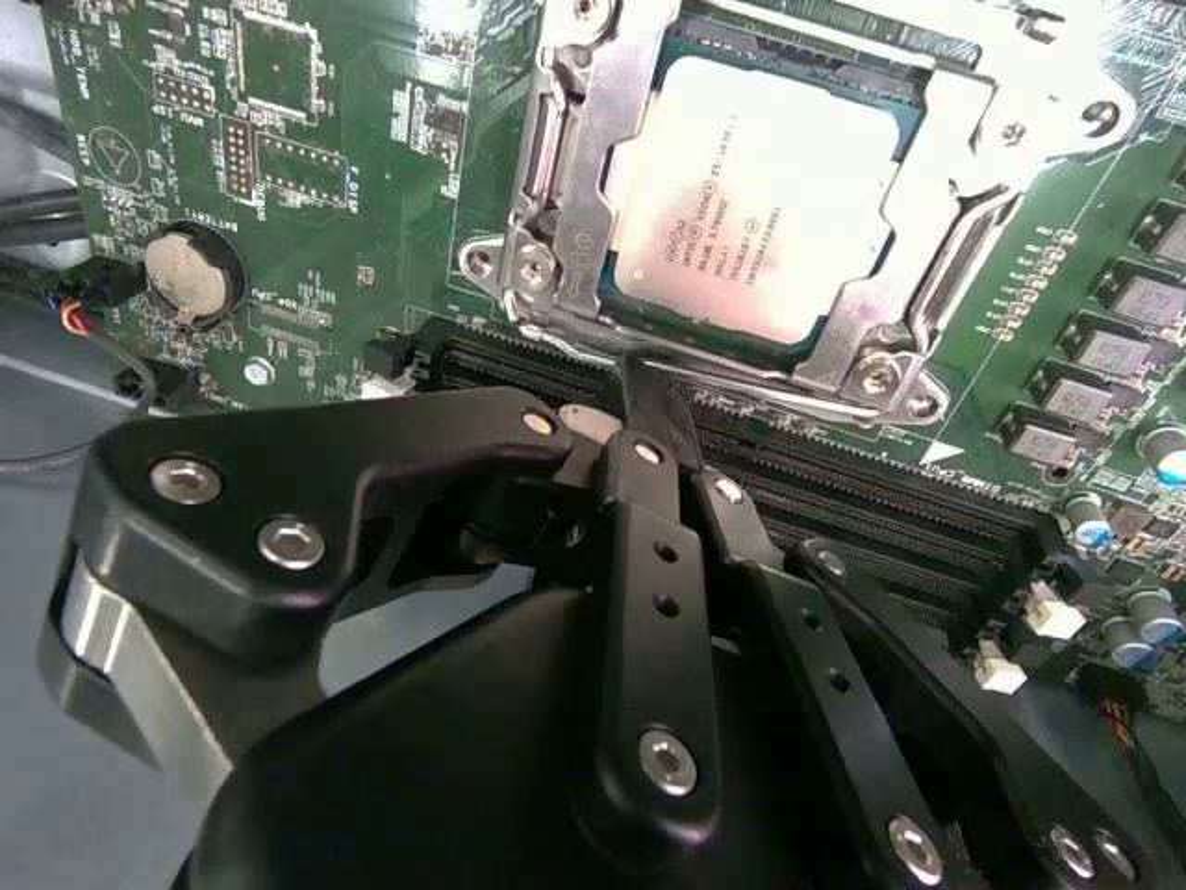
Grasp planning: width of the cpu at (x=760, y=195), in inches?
around 1.9 inches

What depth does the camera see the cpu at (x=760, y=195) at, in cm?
around 12.6 centimeters

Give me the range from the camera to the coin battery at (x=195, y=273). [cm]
around 16.5 centimeters

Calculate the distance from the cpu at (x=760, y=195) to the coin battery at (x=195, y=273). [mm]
around 125 millimeters

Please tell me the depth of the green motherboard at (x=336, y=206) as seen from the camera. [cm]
around 15.5 centimeters

